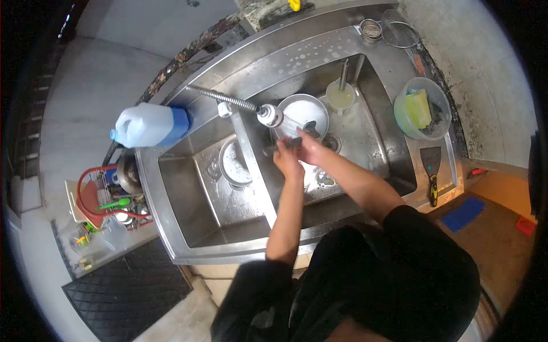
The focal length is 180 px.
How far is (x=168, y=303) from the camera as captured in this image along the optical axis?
137.3cm

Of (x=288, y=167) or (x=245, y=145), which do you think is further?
(x=245, y=145)

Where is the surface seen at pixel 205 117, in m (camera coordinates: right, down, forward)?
(-0.292, -0.248, 0.680)

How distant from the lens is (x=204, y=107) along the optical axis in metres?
0.67

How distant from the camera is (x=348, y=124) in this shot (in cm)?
75.7

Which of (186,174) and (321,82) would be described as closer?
(321,82)

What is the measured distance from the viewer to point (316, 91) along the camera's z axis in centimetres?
77.9

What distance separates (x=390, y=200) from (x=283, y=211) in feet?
0.83

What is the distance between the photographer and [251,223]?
1.02 meters

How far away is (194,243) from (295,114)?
3.024 ft

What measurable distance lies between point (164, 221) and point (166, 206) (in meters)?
0.10

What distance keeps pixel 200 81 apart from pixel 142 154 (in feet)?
2.03

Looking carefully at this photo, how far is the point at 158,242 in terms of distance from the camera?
5.190 feet

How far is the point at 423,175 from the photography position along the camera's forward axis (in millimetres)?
421

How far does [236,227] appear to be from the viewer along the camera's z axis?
3.374 ft

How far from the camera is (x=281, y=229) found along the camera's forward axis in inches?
16.17

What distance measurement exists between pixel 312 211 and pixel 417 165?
18.01 inches

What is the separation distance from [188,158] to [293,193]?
85.0cm

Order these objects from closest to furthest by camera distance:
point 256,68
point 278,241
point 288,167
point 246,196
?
point 278,241
point 288,167
point 256,68
point 246,196

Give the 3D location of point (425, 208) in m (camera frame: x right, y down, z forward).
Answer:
(0.505, 0.109, 0.412)

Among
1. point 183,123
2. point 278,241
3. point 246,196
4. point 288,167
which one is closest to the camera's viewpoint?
point 278,241

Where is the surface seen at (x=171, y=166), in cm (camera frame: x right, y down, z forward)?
(-61.0, -5.6, 91.8)

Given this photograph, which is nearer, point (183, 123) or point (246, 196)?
point (183, 123)
